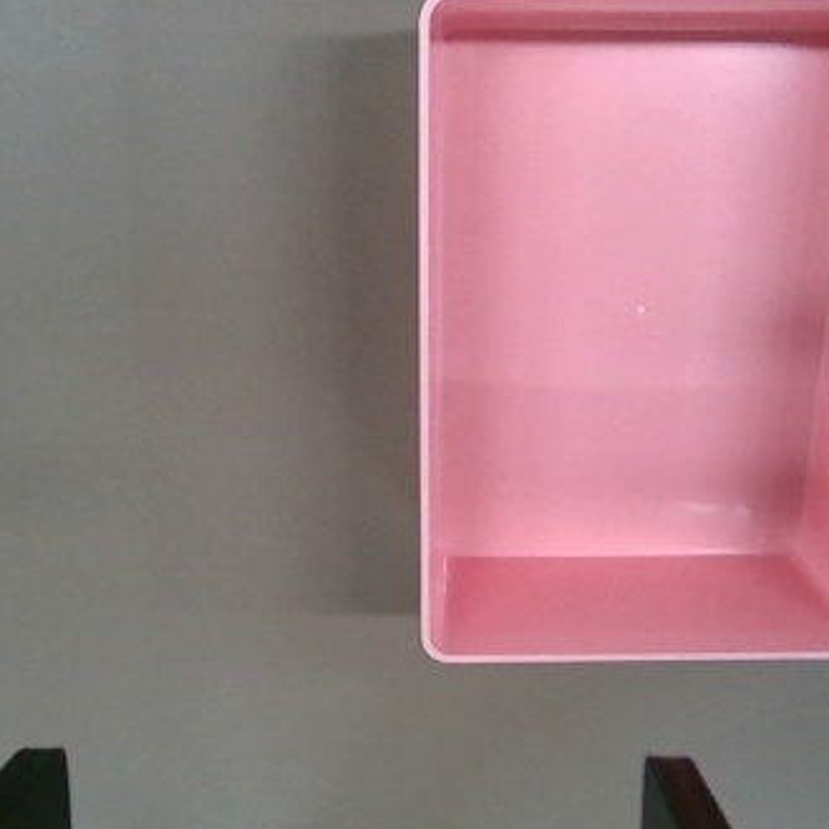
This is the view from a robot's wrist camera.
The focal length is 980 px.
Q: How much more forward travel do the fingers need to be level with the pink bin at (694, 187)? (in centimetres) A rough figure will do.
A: 37
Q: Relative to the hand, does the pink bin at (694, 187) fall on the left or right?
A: right
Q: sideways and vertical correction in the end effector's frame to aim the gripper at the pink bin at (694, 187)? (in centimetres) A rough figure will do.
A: right 16 and up 14
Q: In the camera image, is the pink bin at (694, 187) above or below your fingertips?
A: above
